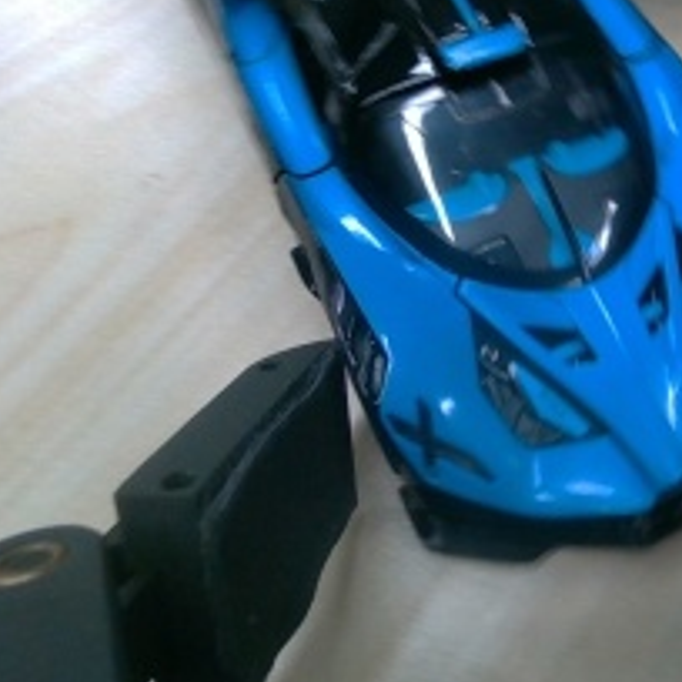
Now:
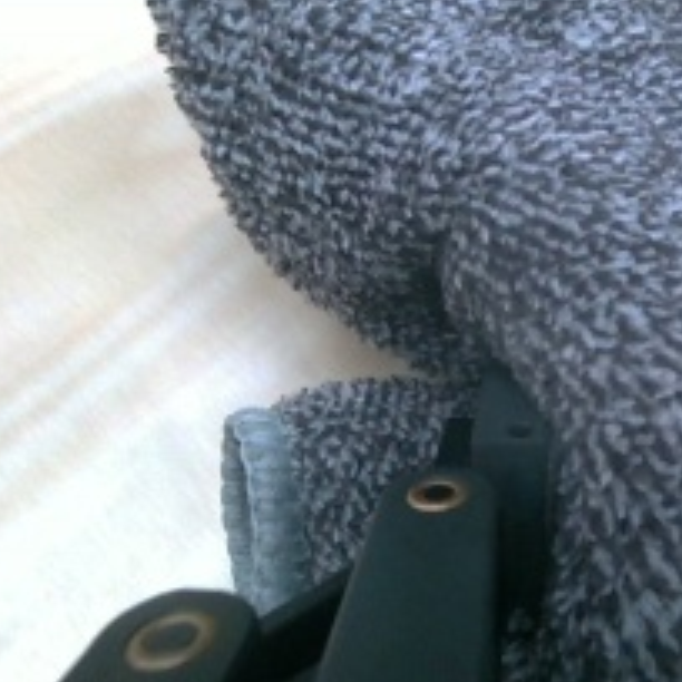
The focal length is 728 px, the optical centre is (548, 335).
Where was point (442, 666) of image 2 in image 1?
on the gripper
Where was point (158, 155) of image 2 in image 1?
out of view
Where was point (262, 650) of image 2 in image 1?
on the gripper
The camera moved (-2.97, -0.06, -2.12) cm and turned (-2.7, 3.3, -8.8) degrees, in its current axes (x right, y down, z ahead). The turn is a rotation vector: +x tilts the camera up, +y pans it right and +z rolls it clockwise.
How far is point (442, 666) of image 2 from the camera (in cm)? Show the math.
Match in image 1: it moves with the camera, so can't triangulate
Depth: about 5.0 cm
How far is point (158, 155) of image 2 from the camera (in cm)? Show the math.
Match in image 1: out of view, so can't triangulate
Depth: about 13.0 cm
